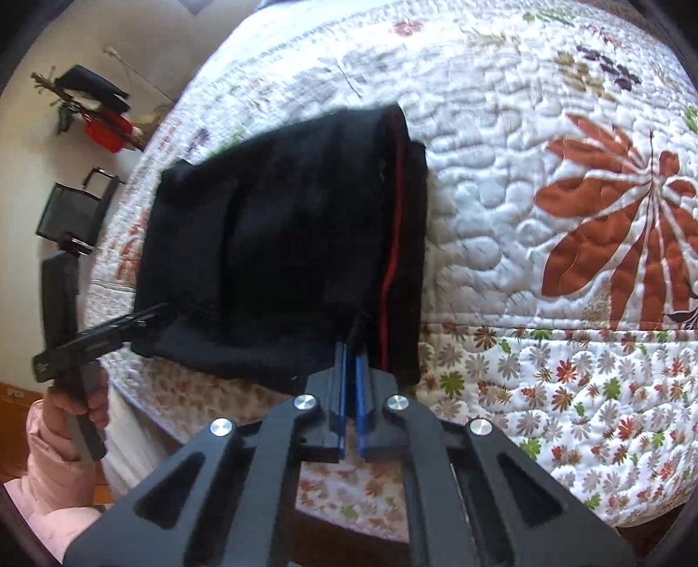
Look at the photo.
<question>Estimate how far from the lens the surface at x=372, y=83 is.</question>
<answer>208 millimetres</answer>
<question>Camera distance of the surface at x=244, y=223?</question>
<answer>162 millimetres</answer>
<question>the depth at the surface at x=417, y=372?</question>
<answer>139 millimetres</answer>
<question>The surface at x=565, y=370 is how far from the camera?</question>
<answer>106 millimetres</answer>
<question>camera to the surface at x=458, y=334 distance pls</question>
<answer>140 millimetres</answer>
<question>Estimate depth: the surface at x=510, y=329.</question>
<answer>128 millimetres</answer>
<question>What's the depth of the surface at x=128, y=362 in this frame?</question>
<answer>270 millimetres</answer>
